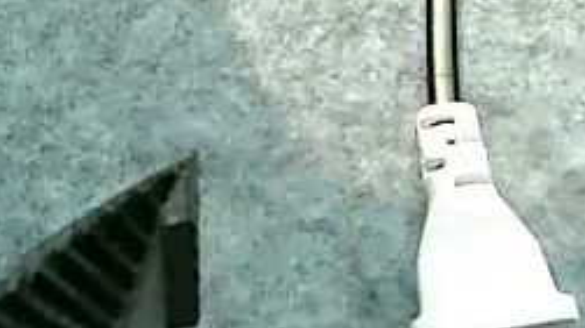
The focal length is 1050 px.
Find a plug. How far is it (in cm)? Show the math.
Pixel: (490, 296)
Opposite edges: (418, 275), (551, 276)
Span in the image = √((551 - 418)² + (276 - 275)²) = 133 px
Actual span ≈ 1.9 cm
Depth = focal length · actual span / span in the image = 1050 · 1.9 / 133 = 15.0 cm
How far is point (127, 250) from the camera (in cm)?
11.5
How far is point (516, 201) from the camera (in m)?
0.168
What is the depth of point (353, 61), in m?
0.182
